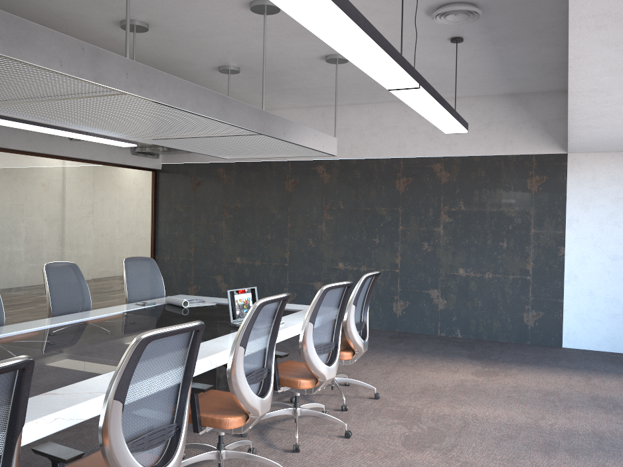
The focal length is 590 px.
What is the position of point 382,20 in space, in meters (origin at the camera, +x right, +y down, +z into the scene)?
(0.62, -1.85, 5.11)

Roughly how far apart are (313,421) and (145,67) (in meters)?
2.93

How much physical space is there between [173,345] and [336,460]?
74.9 inches

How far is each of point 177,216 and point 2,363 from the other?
859 centimetres

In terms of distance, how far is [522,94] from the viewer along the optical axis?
792 cm

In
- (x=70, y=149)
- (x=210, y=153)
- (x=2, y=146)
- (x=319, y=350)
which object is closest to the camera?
(x=319, y=350)

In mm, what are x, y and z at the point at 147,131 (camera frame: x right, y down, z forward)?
(-1366, -852, 4874)

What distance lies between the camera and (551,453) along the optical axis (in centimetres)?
415

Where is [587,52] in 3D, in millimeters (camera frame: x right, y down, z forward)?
(1495, -984, 3204)

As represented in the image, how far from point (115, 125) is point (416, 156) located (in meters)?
4.95

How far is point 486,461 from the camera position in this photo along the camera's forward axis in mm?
3981

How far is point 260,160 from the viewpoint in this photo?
9.50 m

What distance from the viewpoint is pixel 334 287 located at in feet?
13.5

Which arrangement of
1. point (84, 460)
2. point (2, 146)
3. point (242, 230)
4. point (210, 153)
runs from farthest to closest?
1. point (242, 230)
2. point (2, 146)
3. point (210, 153)
4. point (84, 460)

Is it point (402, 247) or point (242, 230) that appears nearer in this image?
point (402, 247)

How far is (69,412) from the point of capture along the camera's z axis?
8.48 ft

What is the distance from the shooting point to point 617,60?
3347 millimetres

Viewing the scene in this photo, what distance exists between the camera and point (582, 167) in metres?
7.64

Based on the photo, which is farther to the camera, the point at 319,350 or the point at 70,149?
the point at 70,149

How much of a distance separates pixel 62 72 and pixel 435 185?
20.6 ft

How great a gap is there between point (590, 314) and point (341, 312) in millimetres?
4647

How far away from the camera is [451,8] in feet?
15.2

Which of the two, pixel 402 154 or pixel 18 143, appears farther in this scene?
pixel 402 154
